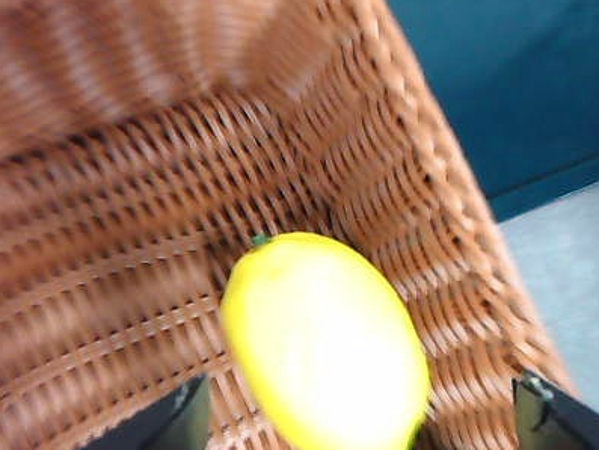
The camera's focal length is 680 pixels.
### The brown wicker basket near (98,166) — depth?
Approximately 25.5 cm.

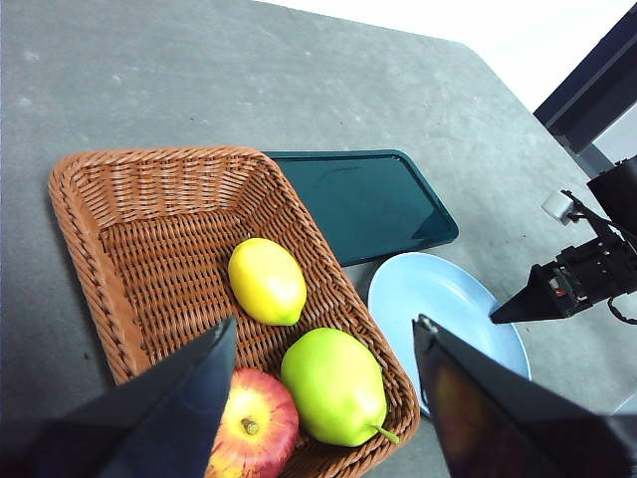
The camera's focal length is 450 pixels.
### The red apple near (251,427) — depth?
Approximately 26.6 cm.

